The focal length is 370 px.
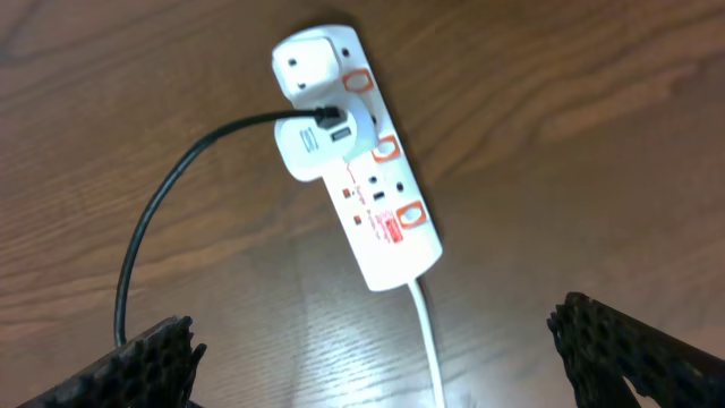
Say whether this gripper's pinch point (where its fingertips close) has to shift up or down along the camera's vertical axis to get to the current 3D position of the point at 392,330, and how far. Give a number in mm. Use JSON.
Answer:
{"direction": "down", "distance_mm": 76}

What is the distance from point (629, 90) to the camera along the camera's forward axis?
28.3cm

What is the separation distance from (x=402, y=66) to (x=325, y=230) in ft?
0.492

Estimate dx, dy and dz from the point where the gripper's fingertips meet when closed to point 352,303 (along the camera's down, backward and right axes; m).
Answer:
(0.053, -0.225, -0.005)

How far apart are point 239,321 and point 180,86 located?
0.703 ft

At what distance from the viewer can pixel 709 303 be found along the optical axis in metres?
0.288

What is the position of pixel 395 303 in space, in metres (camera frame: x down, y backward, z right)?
(0.087, -0.315, 0.032)

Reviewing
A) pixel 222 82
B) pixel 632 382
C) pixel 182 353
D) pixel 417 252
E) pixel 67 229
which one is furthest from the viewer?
pixel 67 229

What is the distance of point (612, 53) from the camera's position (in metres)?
0.282

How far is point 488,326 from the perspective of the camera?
0.309m

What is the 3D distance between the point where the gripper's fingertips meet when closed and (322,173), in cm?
17.3

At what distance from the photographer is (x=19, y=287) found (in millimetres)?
356

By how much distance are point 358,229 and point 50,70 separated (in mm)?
316

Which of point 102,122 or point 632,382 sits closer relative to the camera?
point 632,382

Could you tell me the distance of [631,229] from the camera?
29.1 cm

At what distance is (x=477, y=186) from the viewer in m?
0.300

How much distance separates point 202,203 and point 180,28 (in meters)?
0.151

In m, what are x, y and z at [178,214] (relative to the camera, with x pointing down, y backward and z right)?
(0.011, -0.330, -0.163)

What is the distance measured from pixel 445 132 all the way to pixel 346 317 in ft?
0.589

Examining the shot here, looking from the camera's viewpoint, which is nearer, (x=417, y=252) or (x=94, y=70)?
(x=417, y=252)

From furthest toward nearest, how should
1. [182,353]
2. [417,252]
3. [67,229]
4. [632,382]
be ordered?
[67,229] > [417,252] > [182,353] > [632,382]

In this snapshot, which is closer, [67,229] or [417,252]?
[417,252]

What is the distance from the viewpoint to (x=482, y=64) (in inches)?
11.47

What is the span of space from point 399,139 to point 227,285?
7.85 inches

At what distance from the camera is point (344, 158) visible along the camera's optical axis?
25.2 centimetres

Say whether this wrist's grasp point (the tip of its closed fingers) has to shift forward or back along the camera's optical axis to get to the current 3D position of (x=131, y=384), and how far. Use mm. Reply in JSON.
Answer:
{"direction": "back", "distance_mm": 21}

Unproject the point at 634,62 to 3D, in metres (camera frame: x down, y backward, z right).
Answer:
(-0.108, -0.281, 0.213)
